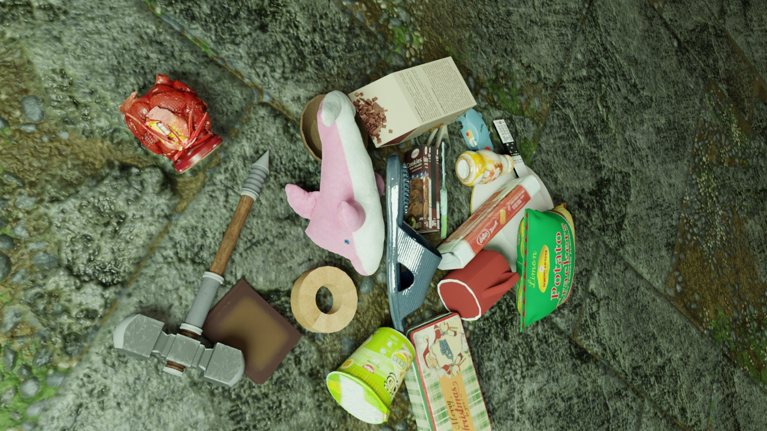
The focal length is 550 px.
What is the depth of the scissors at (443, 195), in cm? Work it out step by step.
Opposite edges: (444, 141), (443, 238)
Actual size across the view ~ 15.8 cm
Size in pixels = sqrt((444 - 443)**2 + (238 - 141)**2) = 97 px
Distance = focal length * actual size / size in pixels = 550 * 15.8 / 97 = 89.6 cm
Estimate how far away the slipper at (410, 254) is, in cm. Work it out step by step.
Opposite edges: (397, 155), (397, 330)
Actual size across the view ~ 26.0 cm
Size in pixels = 330 - 155 = 175 px
Distance = focal length * actual size / size in pixels = 550 * 26.0 / 175 = 81.7 cm
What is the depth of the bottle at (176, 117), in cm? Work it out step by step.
Opposite edges: (133, 91), (197, 163)
Actual size across the view ~ 11.8 cm
Size in pixels = sqrt((197 - 133)**2 + (163 - 91)**2) = 96 px
Distance = focal length * actual size / size in pixels = 550 * 11.8 / 96 = 67.6 cm
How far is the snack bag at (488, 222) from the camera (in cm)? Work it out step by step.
Opposite edges: (438, 267), (535, 177)
Actual size across the view ~ 22.5 cm
Size in pixels = sqrt((535 - 438)**2 + (267 - 177)**2) = 132 px
Distance = focal length * actual size / size in pixels = 550 * 22.5 / 132 = 93.8 cm
